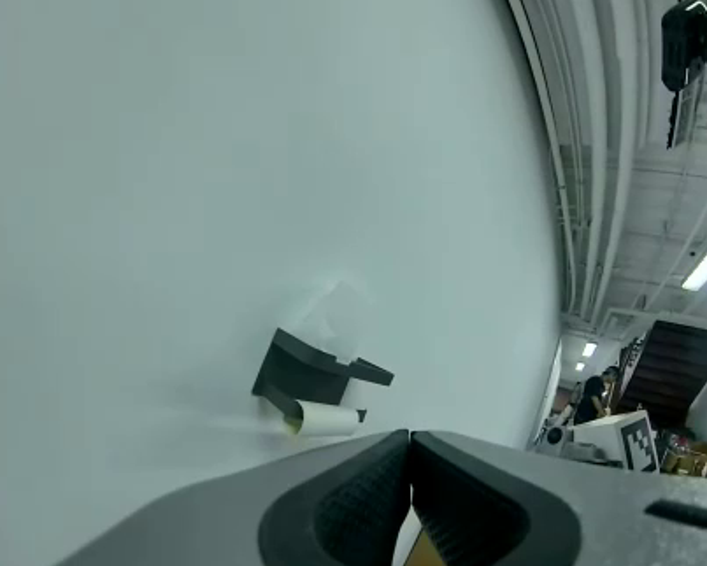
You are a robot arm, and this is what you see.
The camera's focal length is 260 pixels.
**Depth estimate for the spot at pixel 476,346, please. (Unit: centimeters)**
84

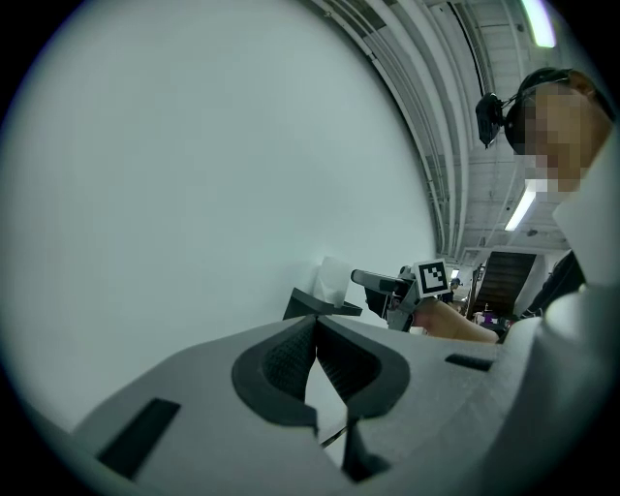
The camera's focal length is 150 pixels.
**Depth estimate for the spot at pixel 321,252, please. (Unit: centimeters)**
37

